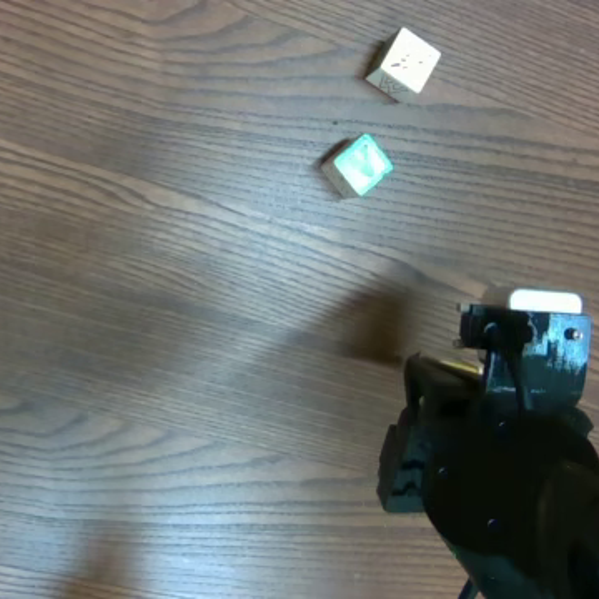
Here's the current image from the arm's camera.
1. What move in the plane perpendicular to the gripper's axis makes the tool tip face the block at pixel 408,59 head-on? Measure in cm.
9.9 to the right and 5.9 up
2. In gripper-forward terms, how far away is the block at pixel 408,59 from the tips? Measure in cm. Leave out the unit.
29.8
